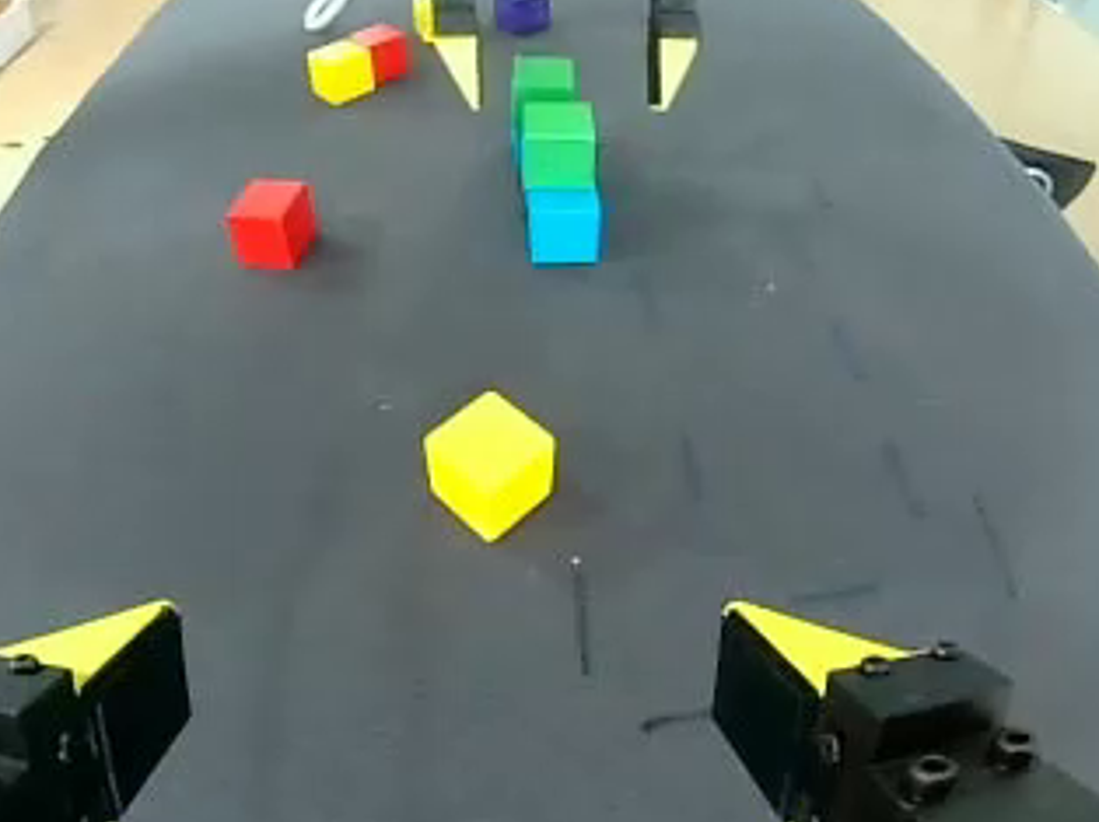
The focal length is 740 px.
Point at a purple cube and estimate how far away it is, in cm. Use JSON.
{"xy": [519, 12], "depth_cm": 50.0}
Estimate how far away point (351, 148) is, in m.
0.410
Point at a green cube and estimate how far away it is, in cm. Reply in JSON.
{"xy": [561, 127], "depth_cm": 30.3}
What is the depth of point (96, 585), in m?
0.230
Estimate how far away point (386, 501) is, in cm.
25.2
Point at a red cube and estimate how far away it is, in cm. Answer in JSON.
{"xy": [271, 222], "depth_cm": 32.0}
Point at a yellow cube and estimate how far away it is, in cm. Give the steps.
Location: (491, 459)
Endpoints: (448, 420), (535, 507)
Size in pixels = sqrt((535 - 448)**2 + (507 - 420)**2) = 123 px
True size ~ 4.0 cm
Depth = focal length * true size / size in pixels = 740 * 4.0 / 123 = 24.1 cm
